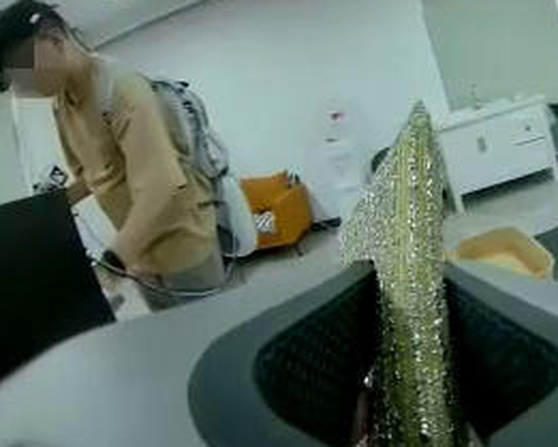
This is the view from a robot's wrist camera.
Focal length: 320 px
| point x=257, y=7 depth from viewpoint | 10ft. |
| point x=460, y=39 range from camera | 8ft. |
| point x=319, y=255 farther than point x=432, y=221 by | 9ft. |
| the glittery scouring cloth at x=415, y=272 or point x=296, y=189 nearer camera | The glittery scouring cloth at x=415, y=272. |
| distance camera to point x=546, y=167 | 7ft. |
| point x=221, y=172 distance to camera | 4ft. |
